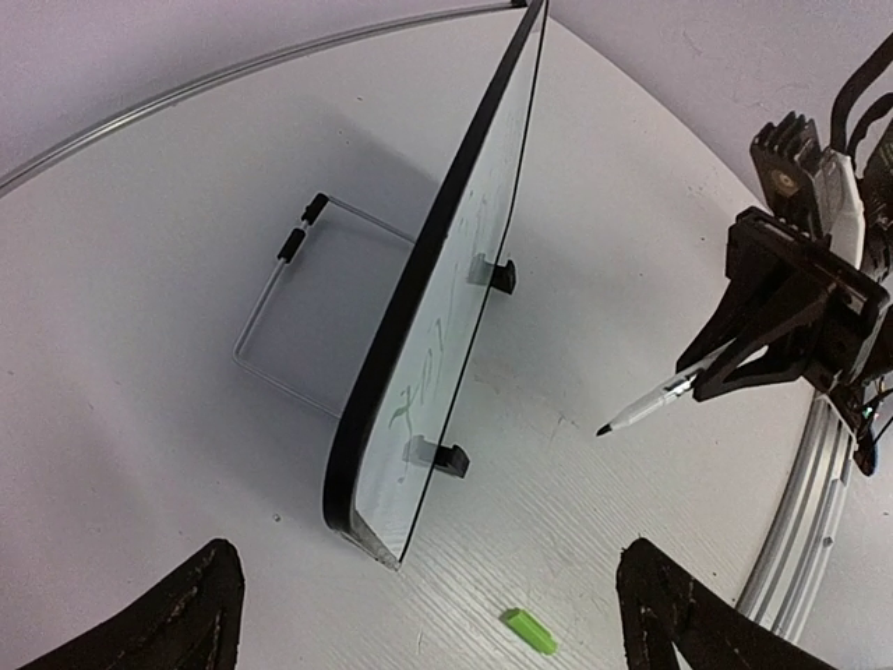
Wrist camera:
Input: Going left to right through the image, is the pen at 680,383 the first of the green cap at 532,631 and the pen at 680,383 you would count?
Output: No.
Input: If a spotlight sweeping sideways lit the green cap at 532,631 first and then the pen at 680,383, which way was it moving, right or left?
Output: Right.
